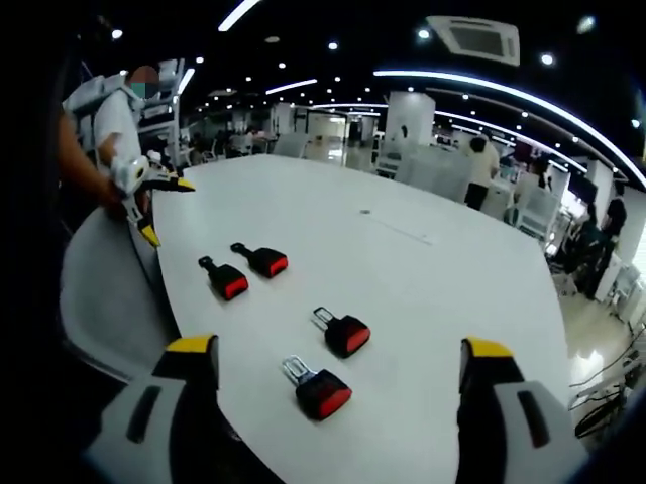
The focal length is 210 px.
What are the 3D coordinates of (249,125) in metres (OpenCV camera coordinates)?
(-2.404, -3.690, 5.375)

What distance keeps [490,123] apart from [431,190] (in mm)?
5501

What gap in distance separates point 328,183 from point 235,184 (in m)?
0.454

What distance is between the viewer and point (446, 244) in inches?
21.68

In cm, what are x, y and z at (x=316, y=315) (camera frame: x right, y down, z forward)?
(-2.0, 10.1, 30.9)

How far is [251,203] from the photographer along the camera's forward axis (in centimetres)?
71.2

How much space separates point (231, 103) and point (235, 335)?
6.837 meters

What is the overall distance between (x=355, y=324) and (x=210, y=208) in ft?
2.099

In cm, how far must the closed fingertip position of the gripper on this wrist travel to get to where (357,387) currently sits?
14.4

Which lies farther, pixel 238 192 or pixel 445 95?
pixel 445 95

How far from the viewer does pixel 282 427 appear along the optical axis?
0.541 feet

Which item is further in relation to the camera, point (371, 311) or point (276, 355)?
point (371, 311)

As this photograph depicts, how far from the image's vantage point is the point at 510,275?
0.433m

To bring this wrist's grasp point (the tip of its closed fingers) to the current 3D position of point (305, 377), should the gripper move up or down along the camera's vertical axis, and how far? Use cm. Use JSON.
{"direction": "down", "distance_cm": 9.4}

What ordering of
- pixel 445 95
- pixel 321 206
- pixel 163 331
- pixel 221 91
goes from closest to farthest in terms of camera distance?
pixel 163 331 < pixel 321 206 < pixel 445 95 < pixel 221 91

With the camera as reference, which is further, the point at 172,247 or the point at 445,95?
the point at 445,95

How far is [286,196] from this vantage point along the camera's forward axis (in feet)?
2.587

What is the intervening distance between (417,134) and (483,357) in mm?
5131

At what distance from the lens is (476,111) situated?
3.666 meters

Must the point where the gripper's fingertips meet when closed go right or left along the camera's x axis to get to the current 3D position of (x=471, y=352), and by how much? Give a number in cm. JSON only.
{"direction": "right", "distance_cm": 6.6}

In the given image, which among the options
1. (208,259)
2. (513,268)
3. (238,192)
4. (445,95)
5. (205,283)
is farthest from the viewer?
(445,95)

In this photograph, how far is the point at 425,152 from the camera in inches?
43.83

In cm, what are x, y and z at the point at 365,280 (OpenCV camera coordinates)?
(6.8, 6.2, 39.5)

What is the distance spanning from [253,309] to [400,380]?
23.9 centimetres

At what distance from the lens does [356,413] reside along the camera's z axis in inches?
7.32

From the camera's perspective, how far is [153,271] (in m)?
0.361

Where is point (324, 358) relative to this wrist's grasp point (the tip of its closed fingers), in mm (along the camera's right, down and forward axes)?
(-10, 82, 126)
